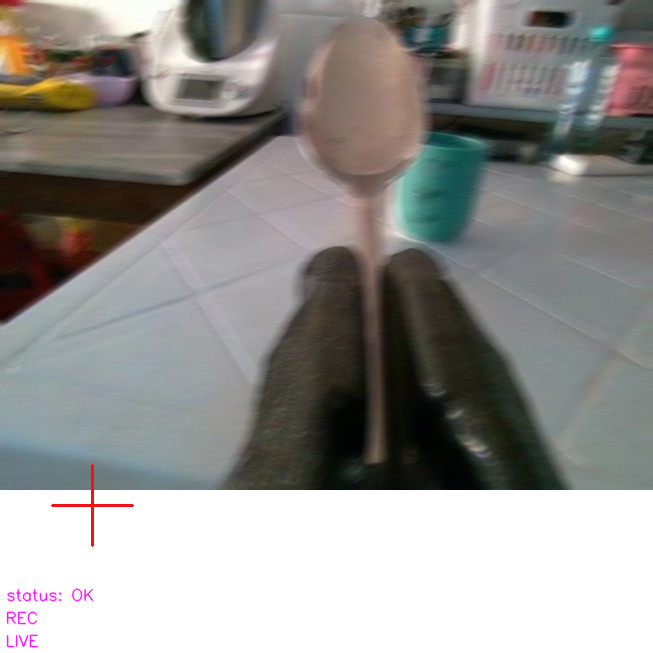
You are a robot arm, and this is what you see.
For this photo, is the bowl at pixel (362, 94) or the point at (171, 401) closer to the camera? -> The bowl at pixel (362, 94).
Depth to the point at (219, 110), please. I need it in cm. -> Approximately 85.8 cm.
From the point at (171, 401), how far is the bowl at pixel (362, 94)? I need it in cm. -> Approximately 16.5 cm.
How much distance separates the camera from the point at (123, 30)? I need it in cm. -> Approximately 108.3 cm.
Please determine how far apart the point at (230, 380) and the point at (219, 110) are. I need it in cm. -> Approximately 74.9 cm.
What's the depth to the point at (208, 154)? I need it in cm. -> Approximately 63.5 cm.
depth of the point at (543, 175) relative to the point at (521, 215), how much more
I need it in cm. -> Approximately 17.6 cm.
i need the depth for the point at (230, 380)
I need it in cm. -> Approximately 21.4 cm.
